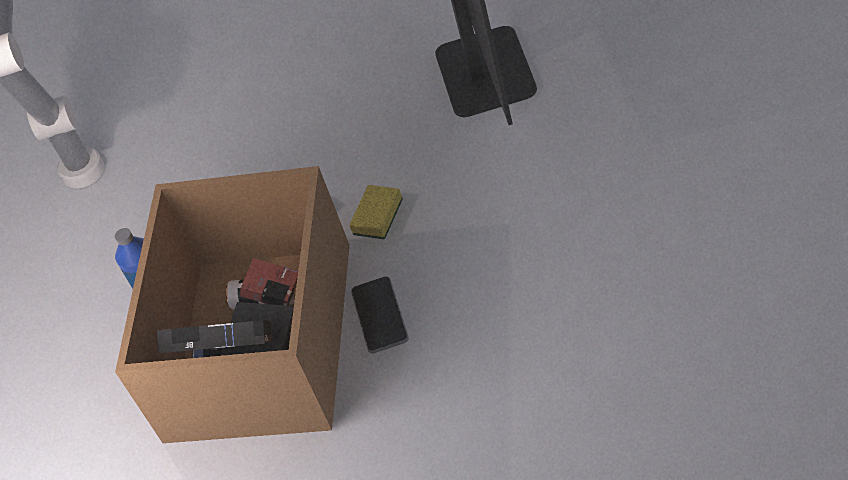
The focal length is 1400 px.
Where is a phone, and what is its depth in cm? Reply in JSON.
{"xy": [379, 315], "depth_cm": 246.9}
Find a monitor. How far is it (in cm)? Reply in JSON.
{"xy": [472, 68], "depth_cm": 276.5}
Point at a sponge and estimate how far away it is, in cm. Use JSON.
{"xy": [376, 212], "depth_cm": 259.6}
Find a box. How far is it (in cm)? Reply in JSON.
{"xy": [269, 283], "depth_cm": 245.3}
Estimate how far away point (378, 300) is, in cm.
249.1
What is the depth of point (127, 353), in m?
2.257
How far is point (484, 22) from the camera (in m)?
2.338
